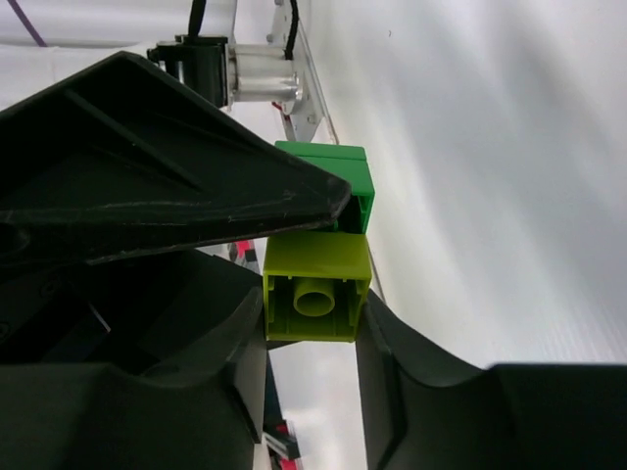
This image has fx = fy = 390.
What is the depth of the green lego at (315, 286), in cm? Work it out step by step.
Actual span ≈ 3.1 cm
Endpoints: (263, 285), (368, 287)
Span in the image = sqrt((368 - 263)^2 + (287 - 285)^2) = 105 px
Depth = focal length * actual span / span in the image = 390 * 3.1 / 105 = 11.5 cm
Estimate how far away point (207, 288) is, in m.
0.167
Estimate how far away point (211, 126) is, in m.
0.114
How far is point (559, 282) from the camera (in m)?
0.191
